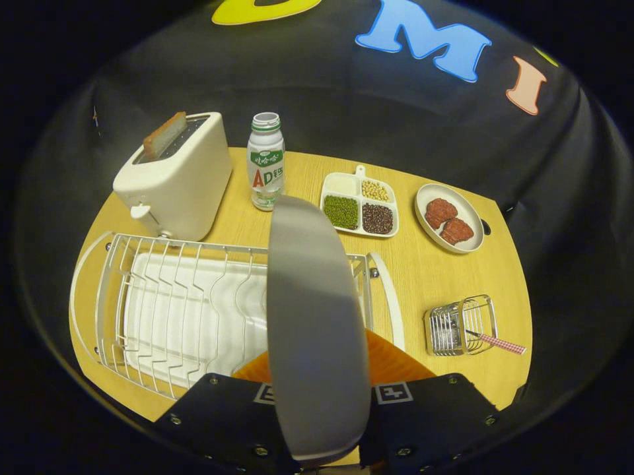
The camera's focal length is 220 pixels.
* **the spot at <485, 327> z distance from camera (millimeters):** 288
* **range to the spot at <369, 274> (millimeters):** 242
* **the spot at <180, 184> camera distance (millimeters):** 211
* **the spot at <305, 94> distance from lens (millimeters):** 395
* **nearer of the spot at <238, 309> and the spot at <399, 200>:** spot at <238, 309>
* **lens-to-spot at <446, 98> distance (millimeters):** 359
